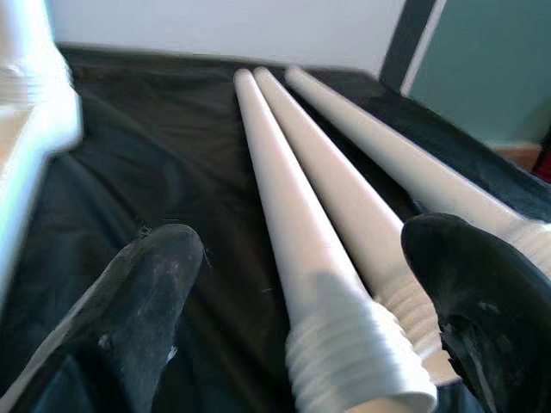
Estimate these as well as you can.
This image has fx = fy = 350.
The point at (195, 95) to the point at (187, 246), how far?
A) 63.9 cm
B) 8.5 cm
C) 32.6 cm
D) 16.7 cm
C)
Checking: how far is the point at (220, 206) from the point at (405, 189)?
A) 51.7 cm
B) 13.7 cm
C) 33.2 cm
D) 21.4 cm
B)
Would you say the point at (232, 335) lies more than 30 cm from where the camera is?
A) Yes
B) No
B)
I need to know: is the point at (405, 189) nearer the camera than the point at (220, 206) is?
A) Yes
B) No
B)
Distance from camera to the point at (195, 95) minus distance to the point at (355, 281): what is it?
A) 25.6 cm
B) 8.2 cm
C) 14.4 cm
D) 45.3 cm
A)
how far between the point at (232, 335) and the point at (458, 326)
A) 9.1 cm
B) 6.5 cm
A)
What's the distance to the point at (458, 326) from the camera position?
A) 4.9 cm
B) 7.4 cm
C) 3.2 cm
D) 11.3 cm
B)
